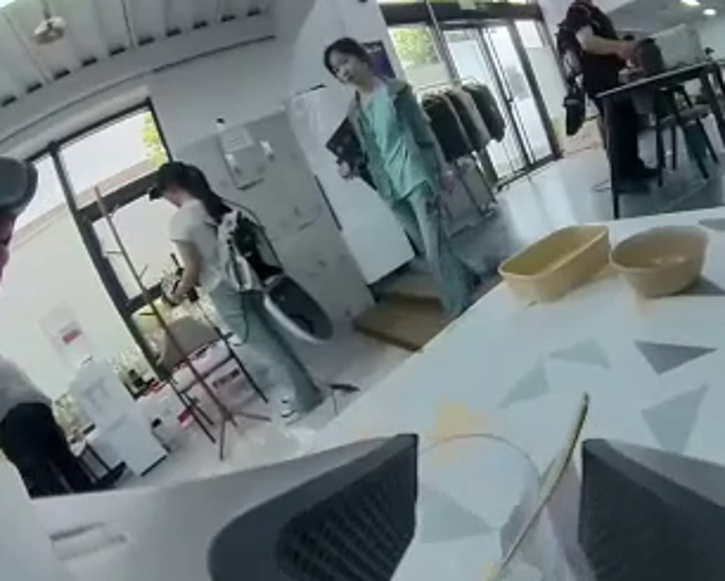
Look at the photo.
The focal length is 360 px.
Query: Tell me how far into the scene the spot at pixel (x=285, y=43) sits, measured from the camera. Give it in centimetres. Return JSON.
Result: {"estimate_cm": 307.7}
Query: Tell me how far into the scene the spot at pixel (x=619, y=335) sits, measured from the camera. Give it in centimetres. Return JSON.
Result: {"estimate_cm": 28.7}
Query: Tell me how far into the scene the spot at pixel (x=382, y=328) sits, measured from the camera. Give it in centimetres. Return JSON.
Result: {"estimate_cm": 249.6}
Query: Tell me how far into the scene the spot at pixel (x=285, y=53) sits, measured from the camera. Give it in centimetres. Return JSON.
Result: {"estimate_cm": 309.1}
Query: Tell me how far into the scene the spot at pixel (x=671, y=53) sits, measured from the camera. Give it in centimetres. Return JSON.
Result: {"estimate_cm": 124.5}
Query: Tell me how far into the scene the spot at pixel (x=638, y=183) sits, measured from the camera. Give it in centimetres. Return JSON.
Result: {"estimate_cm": 196.3}
